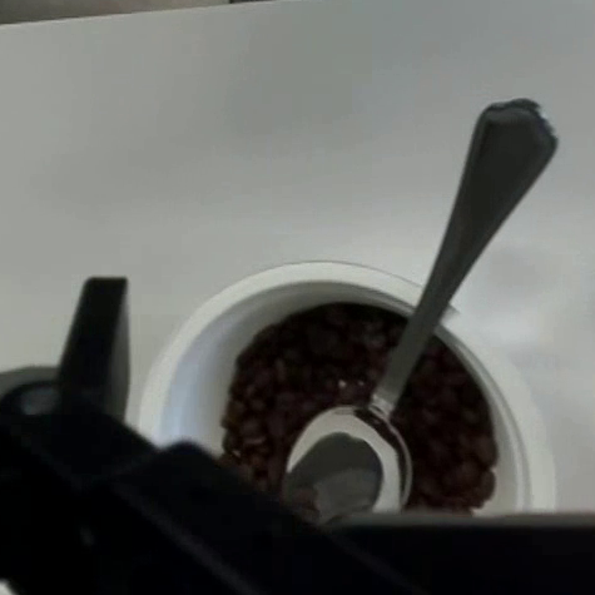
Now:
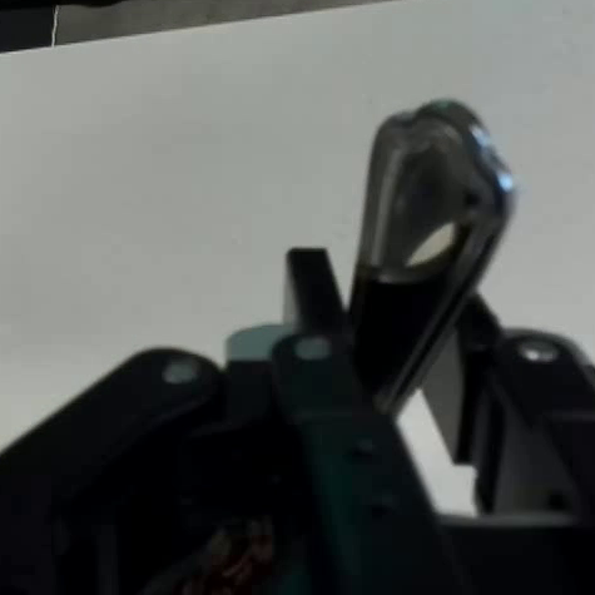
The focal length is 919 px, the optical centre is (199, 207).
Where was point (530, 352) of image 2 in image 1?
on the gripper
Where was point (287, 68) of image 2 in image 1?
[317, 33]
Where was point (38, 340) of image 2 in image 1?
[140, 230]
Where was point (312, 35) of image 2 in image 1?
[333, 11]
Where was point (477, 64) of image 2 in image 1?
[449, 31]
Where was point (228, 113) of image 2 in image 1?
[275, 64]
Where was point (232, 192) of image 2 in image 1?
[285, 118]
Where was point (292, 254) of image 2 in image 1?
moved
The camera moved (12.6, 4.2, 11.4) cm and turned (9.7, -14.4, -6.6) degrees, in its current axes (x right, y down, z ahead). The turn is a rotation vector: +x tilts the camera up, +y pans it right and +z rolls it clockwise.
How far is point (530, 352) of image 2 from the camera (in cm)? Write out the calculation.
Same point in image 1: it moves with the camera, so can't triangulate
Depth by eye ≈ 12.8 cm
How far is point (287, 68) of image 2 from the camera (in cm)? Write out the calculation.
Same point in image 1: (317, 33)
Lens distortion: small
With the camera's turn undone = (317, 33) rotated by (-9.7, 14.4, 6.6) degrees = (573, 214)
Parallax in x = 573 - 287 = 286 px
Pixels from centre = 573 - 199 = 374 px
Depth = (focal length · move right - pixels from centre · move ahead) / parallax = (919 · 12.6 - 374 · 11.4) / 286 = (11579.4 - 4263.6) / 286 = 7315.8 / 286 = 25.6 cm
